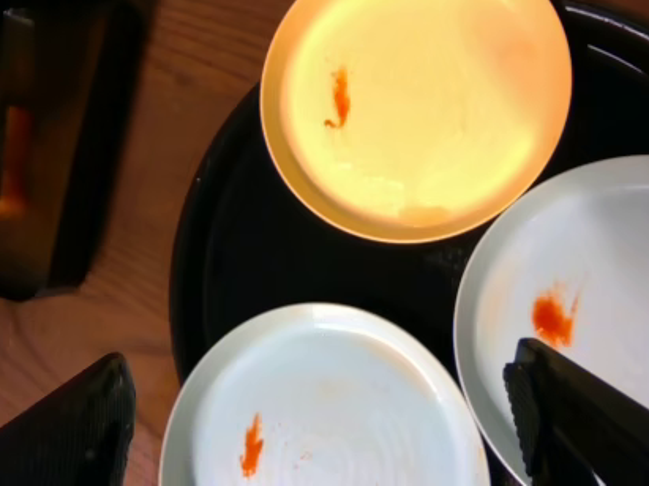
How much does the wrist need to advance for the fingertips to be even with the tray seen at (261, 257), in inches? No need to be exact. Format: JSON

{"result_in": 9}

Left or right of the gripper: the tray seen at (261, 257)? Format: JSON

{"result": "left"}

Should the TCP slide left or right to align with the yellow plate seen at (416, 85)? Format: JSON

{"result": "right"}

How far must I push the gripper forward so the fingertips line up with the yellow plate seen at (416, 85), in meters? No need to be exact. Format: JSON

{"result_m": 0.25}

